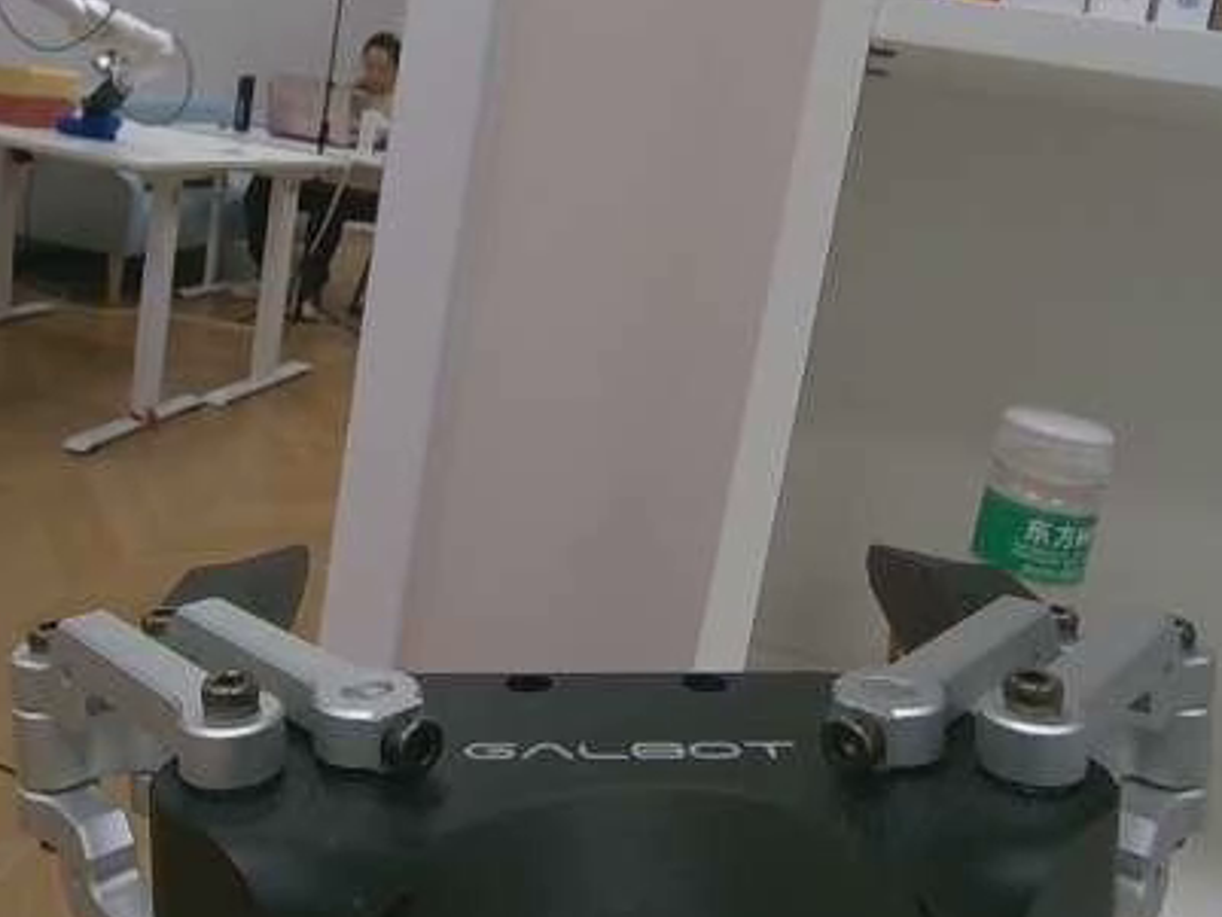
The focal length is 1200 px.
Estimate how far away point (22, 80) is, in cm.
309.6
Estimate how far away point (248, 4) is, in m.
5.832
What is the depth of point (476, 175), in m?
0.708
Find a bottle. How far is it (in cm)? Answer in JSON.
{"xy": [1049, 476], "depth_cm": 42.9}
